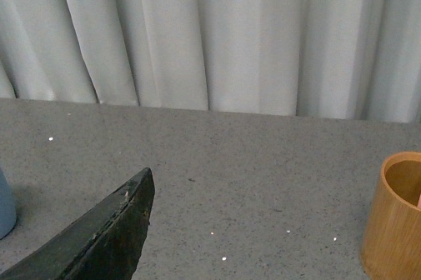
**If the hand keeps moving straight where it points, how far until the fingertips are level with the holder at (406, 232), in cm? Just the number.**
12.1

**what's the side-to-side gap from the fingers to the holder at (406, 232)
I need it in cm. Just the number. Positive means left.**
-12.6

